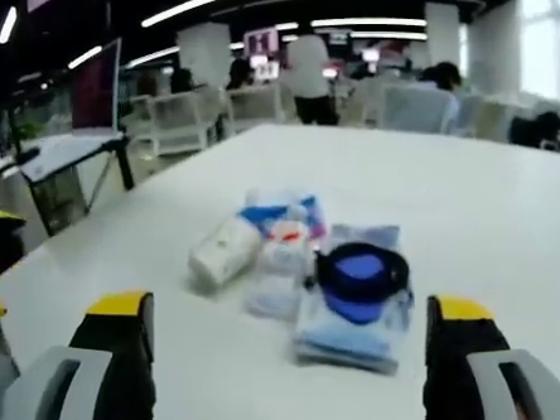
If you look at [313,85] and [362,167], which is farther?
[313,85]

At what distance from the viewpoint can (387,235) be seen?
362 millimetres

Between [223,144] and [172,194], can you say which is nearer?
[172,194]

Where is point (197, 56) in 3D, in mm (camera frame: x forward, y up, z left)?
(5228, 3510, 1957)

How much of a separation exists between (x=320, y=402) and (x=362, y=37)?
254.02 inches

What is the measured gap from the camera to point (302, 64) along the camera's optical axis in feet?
8.175

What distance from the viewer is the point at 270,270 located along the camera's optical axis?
313mm

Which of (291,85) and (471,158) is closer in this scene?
(471,158)

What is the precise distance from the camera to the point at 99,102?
21.26 inches

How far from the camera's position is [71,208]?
5.412 ft

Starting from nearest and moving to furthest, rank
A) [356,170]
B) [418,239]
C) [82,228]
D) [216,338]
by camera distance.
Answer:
[216,338] → [418,239] → [82,228] → [356,170]

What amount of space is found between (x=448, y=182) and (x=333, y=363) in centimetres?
49.5

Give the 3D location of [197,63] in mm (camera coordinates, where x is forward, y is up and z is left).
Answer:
(5315, 3346, 1959)

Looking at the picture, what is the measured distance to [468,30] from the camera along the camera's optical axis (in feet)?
12.676

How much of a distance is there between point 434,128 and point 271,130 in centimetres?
104.4

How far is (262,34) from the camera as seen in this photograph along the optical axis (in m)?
2.938

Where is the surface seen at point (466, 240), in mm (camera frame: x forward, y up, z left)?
(348, -57, -292)

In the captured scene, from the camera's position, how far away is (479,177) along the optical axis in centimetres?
53.1

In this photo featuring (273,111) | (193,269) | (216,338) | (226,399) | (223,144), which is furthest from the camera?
(273,111)

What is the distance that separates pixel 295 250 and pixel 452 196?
0.377m

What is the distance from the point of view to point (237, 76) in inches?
78.07

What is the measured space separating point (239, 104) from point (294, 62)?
96.4 cm

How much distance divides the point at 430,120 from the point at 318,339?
157.3 centimetres
